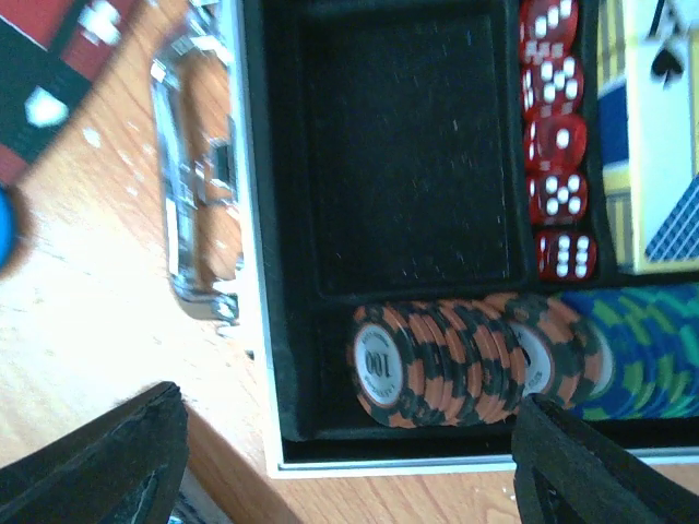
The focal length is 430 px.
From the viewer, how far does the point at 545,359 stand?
127 millimetres

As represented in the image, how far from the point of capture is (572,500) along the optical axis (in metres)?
0.07

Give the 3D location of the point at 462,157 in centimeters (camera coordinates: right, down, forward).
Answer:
(4.1, -3.7, 15.4)

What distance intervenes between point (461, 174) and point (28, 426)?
0.20 metres

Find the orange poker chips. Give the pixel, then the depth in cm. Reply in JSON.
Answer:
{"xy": [437, 366], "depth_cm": 12.3}

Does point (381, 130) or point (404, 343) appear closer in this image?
point (404, 343)

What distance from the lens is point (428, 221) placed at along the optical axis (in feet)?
0.51

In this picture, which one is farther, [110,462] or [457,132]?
[457,132]

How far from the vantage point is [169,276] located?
0.560 ft

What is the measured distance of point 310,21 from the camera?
0.474 feet

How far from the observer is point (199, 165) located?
16.5cm

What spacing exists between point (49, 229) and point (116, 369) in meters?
0.06

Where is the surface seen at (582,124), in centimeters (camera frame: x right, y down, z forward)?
(7.6, -4.4, 13.7)

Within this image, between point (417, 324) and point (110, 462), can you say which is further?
point (417, 324)

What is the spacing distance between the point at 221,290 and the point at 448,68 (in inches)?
4.40

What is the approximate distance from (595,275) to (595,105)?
0.183 ft

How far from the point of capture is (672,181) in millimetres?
128

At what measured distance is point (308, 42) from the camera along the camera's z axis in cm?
14.8

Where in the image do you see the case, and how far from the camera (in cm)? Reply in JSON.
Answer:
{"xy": [404, 163], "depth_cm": 15.7}
